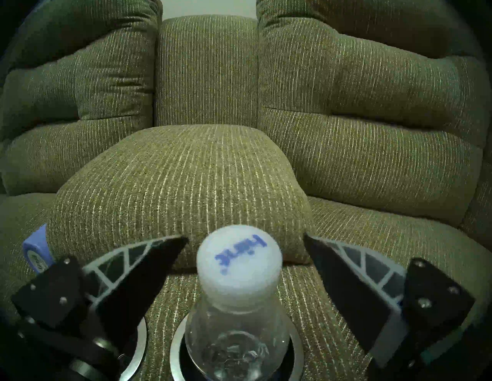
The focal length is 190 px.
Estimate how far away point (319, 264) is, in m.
0.09
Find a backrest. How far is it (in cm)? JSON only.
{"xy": [77, 62], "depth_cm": 35.3}
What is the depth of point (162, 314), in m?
0.16
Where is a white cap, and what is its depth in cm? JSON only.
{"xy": [238, 258], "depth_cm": 6.9}
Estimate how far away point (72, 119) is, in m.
0.41
